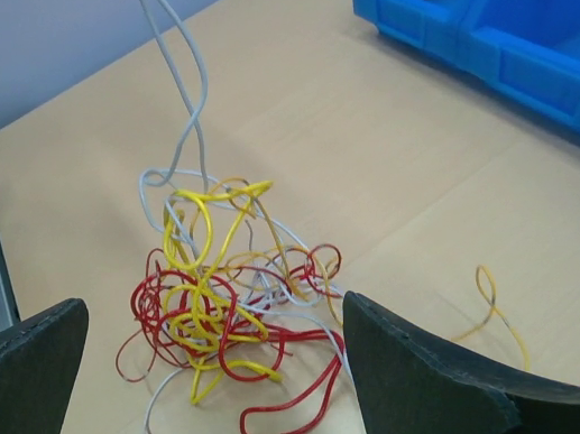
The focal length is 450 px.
Where does the blue bin at (497, 38) sit laterally compared with the fingertips?
a: 7.9 inches to the right
b: 7.9 inches to the left
-> a
How far ahead of the fingertips is the blue bin at (497, 38), measured along the gripper's pointing direction?
a: 9.4 inches
b: 3.3 inches
c: 5.6 inches
d: 15.9 inches
-> a
